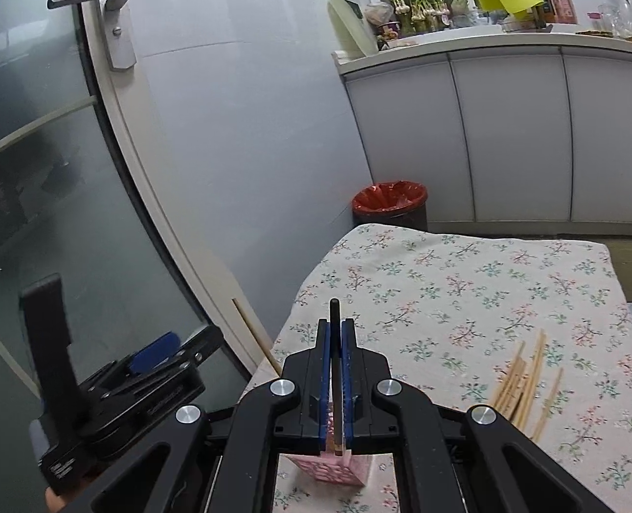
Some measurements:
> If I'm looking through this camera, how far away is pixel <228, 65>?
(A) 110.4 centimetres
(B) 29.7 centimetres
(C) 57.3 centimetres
C
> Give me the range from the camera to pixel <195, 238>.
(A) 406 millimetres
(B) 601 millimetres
A
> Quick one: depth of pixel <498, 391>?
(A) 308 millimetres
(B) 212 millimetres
A
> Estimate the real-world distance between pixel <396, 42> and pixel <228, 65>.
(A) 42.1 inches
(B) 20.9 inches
A
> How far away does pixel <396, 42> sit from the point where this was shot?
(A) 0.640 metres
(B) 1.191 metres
B
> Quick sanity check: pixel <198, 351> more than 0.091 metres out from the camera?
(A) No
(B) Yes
B
